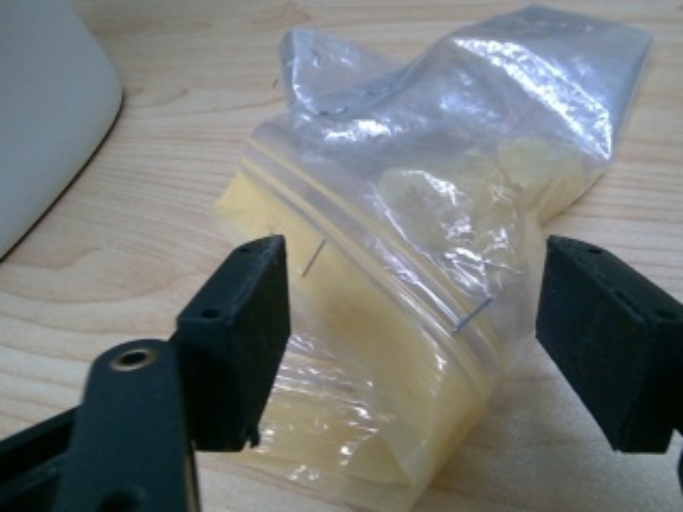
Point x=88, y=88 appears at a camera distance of 230 millimeters.
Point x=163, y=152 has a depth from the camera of 222 millimeters.
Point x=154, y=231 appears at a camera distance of 194 millimeters.
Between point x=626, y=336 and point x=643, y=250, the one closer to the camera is point x=626, y=336.
